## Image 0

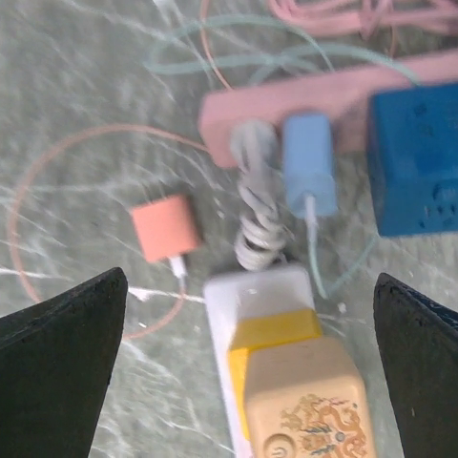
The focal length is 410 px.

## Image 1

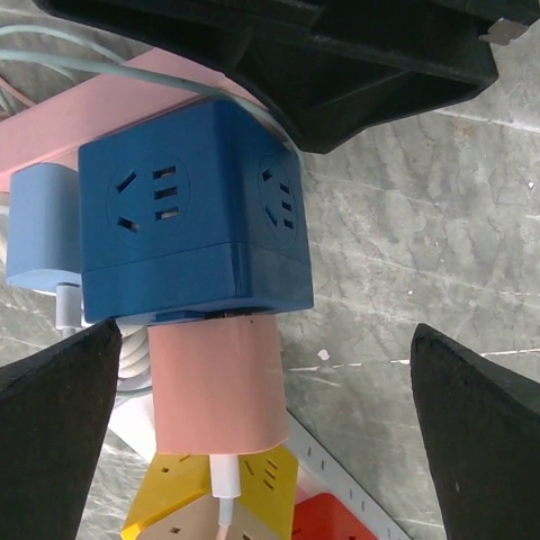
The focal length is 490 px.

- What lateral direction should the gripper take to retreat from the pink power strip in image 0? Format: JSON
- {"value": "left"}
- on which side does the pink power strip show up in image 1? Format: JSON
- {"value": "left"}
